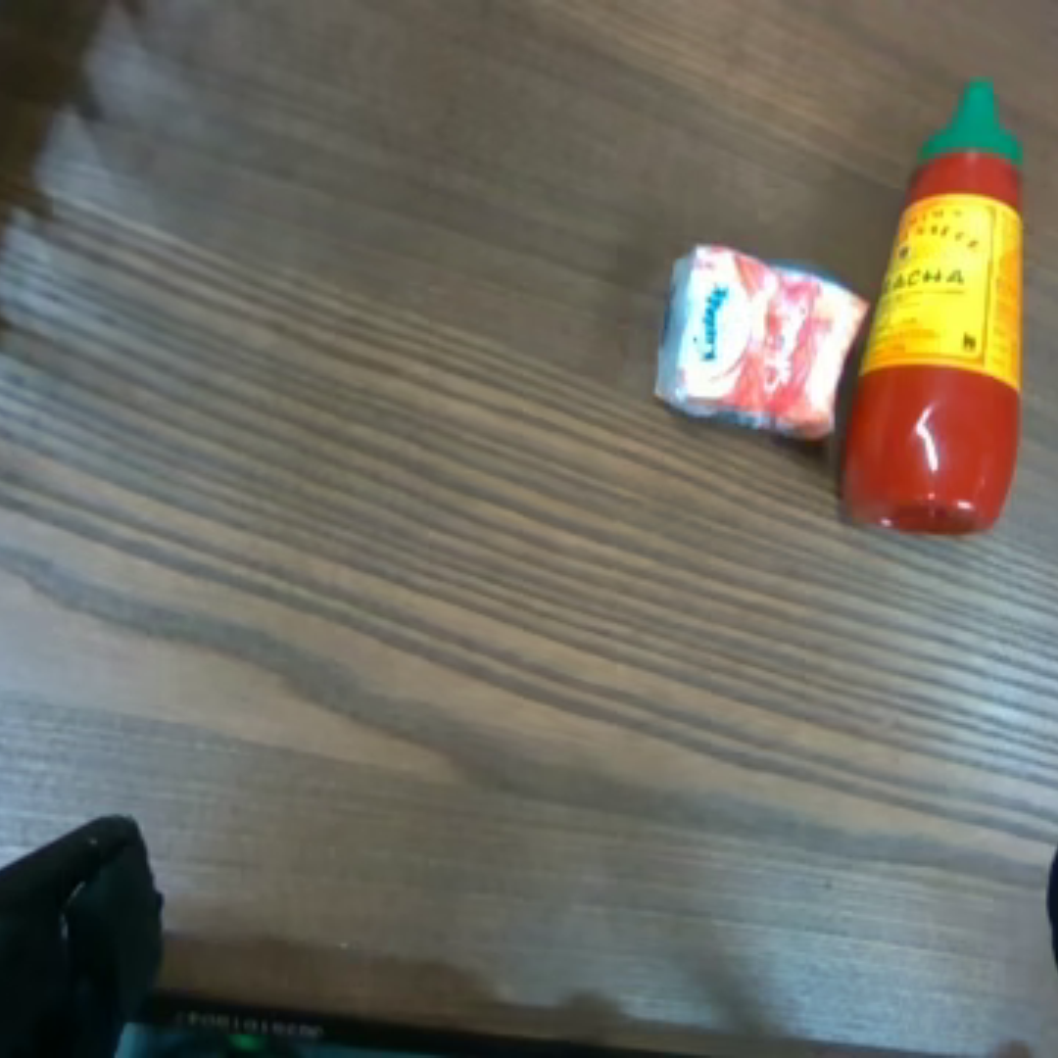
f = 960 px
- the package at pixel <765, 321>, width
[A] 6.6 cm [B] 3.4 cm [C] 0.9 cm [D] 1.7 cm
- A
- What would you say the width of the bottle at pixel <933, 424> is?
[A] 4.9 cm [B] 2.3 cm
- A
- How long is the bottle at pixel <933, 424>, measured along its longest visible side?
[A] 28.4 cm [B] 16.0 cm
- B
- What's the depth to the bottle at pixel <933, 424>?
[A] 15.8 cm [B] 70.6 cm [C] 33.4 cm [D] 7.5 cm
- C
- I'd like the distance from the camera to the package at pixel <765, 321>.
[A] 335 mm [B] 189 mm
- A
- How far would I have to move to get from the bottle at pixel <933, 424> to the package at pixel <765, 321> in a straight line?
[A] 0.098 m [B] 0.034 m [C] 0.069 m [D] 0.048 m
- C
